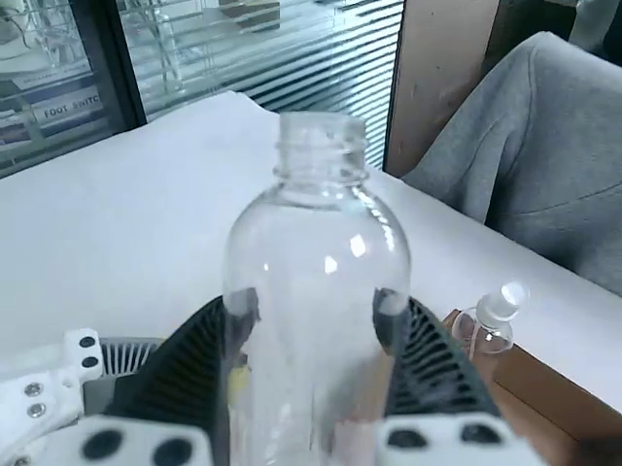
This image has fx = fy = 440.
Question: How far back from the surface at (219, 402) is the surface at (578, 347) along the optical axis?
Answer: 14 inches.

Question: How far back from the surface at (328, 381) is the surface at (501, 65) along the optical axis?
Answer: 15 inches.

Question: How far back from the surface at (469, 445) is the surface at (568, 206) along the optical axis?
Answer: 17 inches.

Question: What distance separates the surface at (40, 153) from the camera?
Answer: 27 inches.

